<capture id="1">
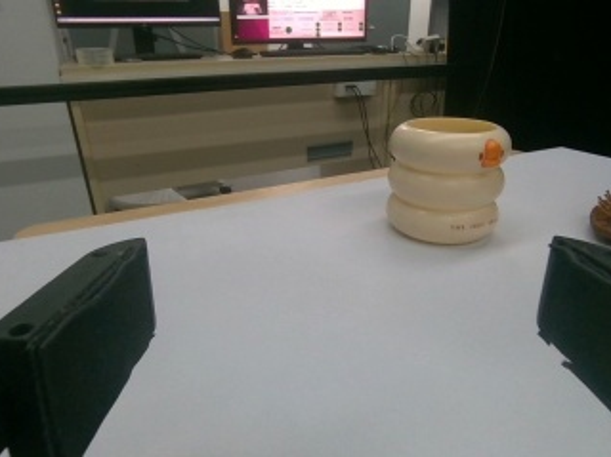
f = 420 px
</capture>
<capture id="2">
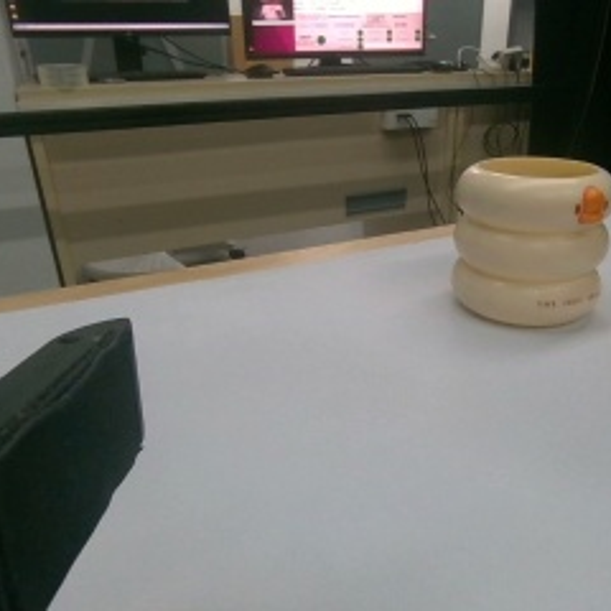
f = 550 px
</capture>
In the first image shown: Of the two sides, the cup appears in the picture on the right.
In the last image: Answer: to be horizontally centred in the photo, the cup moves left.
